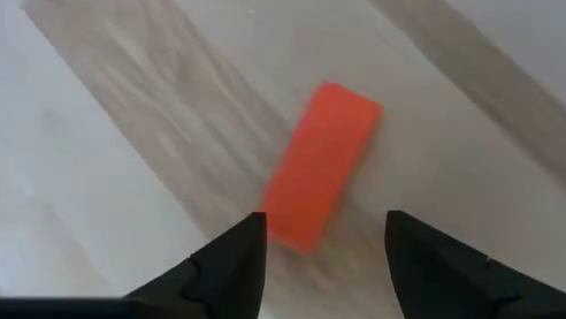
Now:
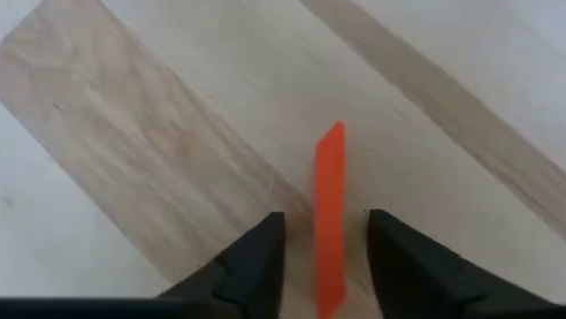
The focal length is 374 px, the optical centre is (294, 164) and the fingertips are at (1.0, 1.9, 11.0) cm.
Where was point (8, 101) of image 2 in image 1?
[49, 35]
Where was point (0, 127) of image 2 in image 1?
[45, 58]
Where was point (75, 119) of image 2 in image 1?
[97, 47]
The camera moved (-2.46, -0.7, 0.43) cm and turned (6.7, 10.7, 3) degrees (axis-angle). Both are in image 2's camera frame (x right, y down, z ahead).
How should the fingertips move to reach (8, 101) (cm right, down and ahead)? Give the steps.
Same point in image 1: (49, 35)
Lens distortion: small
Corrected for the turn = (49, 35) rotated by (-6.7, -10.7, -3) degrees = (-61, 82)
Shift in x = -61 - 8 = -69 px
Pixels from centre = -61 - 294 = -355 px
Depth = (focal length · move right - pixels from centre · move ahead) / shift = (374 · (-2.46) - (-355) · 0.43) / (-69) = (-920.04 - (-152.65)) / (-69) = -767.39 / (-69) = 11.1 cm
Right of the camera = (x - centre x) · depth / focal length = (8 - 294) · 11.1 / 374 = -8.5 cm
Down from the camera = (y - centre y) · depth / focal length = (101 - 164) · 11.1 / 374 = -1.9 cm
From the fingertips = (right, down, depth) - fingertips = (-8.5, -1.9, 11.1) - (1.0, 1.9, 11.0) = (-9.5, -3.8, 0.1) cm
Between the fingers? no
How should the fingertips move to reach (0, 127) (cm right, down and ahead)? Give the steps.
Same point in image 1: (45, 58)
Lens distortion: small
Corrected for the turn = (45, 58) rotated by (-6.7, -10.7, -3) degrees = (-68, 108)
Shift in x = -68 - 0 = -68 px
Pixels from centre = -68 - 294 = -362 px
Depth = (focal length · move right - pixels from centre · move ahead) / shift = (374 · (-2.46) - (-362) · 0.43) / (-68) = (-920.04 - (-155.66)) / (-68) = -764.38 / (-68) = 11.2 cm
Right of the camera = (x - centre x) · depth / focal length = (0 - 294) · 11.2 / 374 = -8.8 cm
Down from the camera = (y - centre y) · depth / focal length = (127 - 164) · 11.2 / 374 = -1.1 cm
From the fingertips = (right, down, depth) - fingertips = (-8.8, -1.1, 11.2) - (1.0, 1.9, 11.0) = (-9.8, -3.0, 0.2) cm
Between the fingers? no
